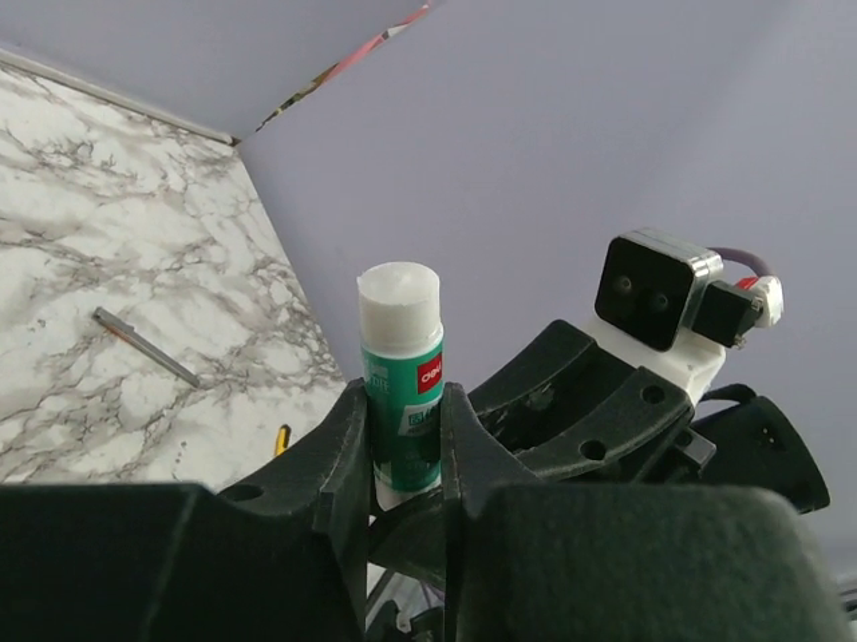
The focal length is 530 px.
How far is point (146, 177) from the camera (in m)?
0.652
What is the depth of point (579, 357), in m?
0.207
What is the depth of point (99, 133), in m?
0.610
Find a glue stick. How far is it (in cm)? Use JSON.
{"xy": [399, 293], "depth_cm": 10.9}
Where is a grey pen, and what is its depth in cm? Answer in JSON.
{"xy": [111, 321], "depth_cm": 49.7}
